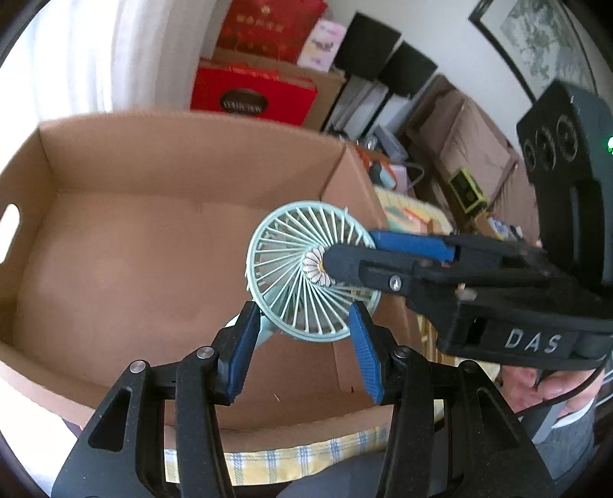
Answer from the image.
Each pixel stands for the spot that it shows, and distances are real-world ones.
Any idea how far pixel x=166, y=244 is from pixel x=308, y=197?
17.0cm
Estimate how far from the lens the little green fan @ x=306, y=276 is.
12.0cm
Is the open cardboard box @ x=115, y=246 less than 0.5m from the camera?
yes
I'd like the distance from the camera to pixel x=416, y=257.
8.8cm
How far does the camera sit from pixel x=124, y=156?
18.3cm
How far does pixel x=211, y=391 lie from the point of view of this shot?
6.0cm
